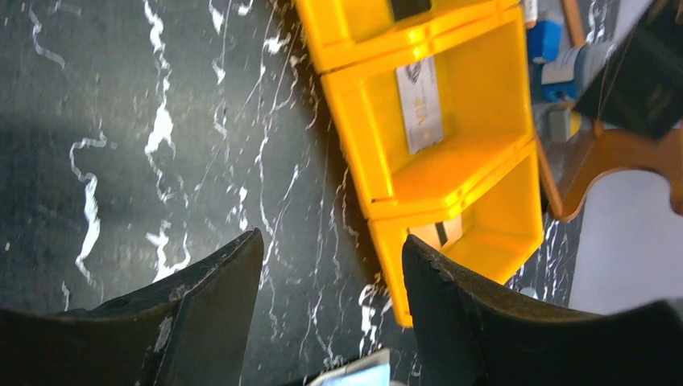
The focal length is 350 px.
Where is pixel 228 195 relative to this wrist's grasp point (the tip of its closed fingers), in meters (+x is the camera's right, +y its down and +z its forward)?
(-0.073, -0.019, 0.096)

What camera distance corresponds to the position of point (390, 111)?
0.321 meters

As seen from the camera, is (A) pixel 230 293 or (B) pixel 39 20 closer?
(A) pixel 230 293

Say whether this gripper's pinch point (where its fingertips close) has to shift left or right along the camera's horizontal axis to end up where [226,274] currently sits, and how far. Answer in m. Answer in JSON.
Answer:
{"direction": "left", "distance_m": 0.030}

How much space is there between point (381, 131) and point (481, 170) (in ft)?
0.305

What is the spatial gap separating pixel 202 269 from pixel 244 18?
19.8 cm

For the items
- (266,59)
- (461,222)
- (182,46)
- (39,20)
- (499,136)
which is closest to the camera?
(39,20)

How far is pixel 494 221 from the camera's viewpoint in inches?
16.23

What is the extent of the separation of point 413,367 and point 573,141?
0.430 metres

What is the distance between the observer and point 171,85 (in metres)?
0.215

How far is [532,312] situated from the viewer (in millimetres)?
64

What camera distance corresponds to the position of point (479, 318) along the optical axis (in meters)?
0.069

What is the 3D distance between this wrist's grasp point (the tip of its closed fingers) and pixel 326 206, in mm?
148

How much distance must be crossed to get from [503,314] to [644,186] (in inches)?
30.18

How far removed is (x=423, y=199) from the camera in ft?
0.892

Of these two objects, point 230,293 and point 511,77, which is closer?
point 230,293

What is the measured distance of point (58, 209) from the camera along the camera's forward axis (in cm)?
19.0

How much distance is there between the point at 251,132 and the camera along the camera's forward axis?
249 millimetres

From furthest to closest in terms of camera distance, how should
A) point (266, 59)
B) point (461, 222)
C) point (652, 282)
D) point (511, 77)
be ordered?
point (652, 282)
point (461, 222)
point (511, 77)
point (266, 59)

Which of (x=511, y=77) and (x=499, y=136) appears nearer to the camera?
(x=511, y=77)

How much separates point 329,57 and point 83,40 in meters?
0.142

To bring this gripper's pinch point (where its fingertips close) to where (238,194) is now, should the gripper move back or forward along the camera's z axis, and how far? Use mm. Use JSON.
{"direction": "forward", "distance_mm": 101}

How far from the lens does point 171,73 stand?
21.4 centimetres

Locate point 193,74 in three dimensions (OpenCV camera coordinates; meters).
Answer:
(-0.090, -0.078, 0.221)

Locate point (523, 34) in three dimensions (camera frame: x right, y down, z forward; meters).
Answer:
(0.162, -0.139, 0.296)

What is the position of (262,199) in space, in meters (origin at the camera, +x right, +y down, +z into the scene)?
(-0.054, 0.002, 0.262)

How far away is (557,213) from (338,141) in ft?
1.330
